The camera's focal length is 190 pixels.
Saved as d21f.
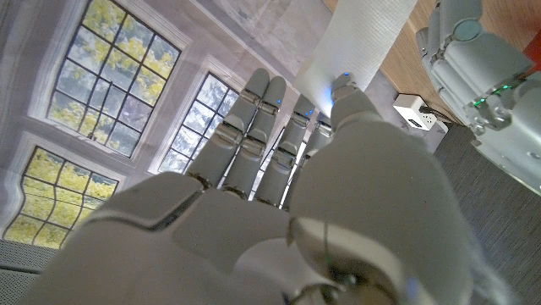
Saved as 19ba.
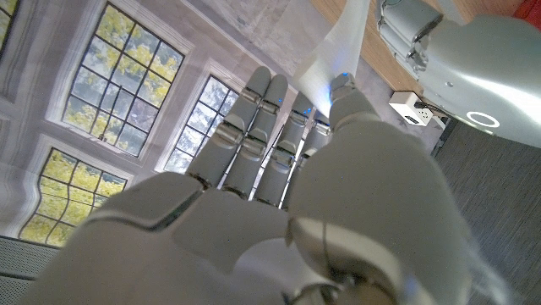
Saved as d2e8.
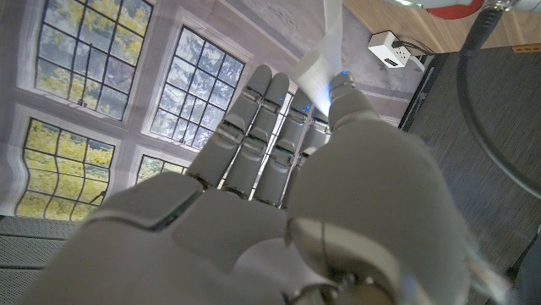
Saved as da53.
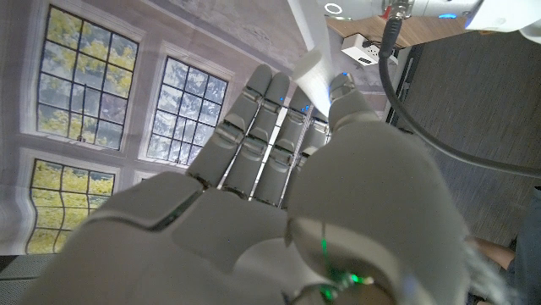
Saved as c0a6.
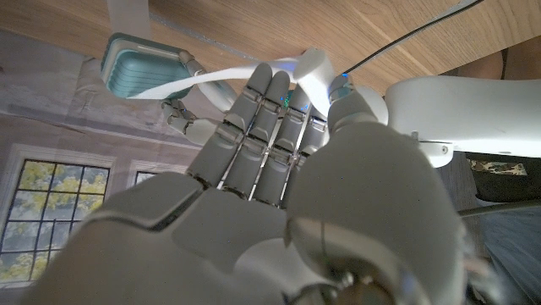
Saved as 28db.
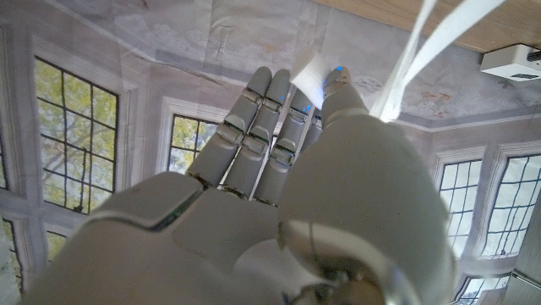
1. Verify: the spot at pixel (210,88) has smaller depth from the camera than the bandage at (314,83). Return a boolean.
false
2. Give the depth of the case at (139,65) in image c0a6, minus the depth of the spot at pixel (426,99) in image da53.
-136.9 centimetres
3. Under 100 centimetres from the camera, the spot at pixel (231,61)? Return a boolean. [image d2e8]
true
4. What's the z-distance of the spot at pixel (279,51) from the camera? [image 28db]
43.7 centimetres
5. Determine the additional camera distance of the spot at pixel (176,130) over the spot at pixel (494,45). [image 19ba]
38.3 centimetres
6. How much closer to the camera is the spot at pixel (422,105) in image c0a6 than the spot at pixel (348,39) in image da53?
52.0 centimetres
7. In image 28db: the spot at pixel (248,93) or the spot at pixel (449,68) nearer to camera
the spot at pixel (248,93)
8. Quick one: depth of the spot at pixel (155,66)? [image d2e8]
46.7 centimetres
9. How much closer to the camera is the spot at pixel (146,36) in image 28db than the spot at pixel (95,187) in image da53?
13.4 centimetres
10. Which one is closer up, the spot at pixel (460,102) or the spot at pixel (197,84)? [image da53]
the spot at pixel (197,84)
